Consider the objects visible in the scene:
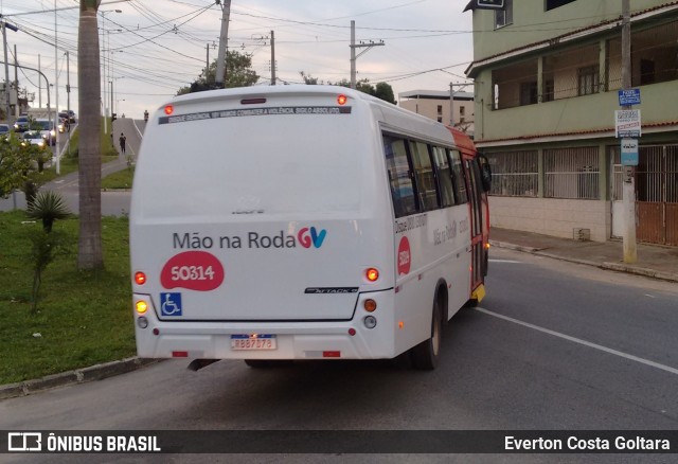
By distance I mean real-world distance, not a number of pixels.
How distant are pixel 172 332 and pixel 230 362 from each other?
8.17 ft

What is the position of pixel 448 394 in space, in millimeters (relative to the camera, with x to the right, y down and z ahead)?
(1057, 1568, 6488)

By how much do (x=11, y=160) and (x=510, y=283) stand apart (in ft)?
35.3

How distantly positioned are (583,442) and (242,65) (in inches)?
2099

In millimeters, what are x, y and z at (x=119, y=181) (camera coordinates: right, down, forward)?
(-12872, -2947, 39406)

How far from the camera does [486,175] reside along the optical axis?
11.8 metres

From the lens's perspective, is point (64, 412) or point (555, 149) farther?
point (555, 149)

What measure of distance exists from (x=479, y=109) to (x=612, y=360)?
69.2 feet

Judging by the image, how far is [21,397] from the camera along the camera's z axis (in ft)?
23.1

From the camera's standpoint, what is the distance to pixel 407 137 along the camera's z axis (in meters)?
6.83

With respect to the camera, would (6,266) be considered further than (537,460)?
Yes

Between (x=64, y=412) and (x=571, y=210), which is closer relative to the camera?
(x=64, y=412)

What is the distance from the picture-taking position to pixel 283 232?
5656mm

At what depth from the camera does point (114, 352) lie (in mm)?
8320

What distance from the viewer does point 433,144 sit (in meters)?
8.04

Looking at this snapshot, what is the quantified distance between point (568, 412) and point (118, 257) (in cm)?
1154

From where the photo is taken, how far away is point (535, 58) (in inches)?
955

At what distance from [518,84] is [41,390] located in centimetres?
2443

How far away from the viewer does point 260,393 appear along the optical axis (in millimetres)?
6820

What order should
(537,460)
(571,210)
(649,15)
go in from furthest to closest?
(571,210)
(649,15)
(537,460)

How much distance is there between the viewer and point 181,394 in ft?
22.7

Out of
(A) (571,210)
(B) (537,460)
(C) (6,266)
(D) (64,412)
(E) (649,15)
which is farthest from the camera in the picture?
(A) (571,210)

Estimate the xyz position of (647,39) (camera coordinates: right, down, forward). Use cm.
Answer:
(944, -588, 2058)
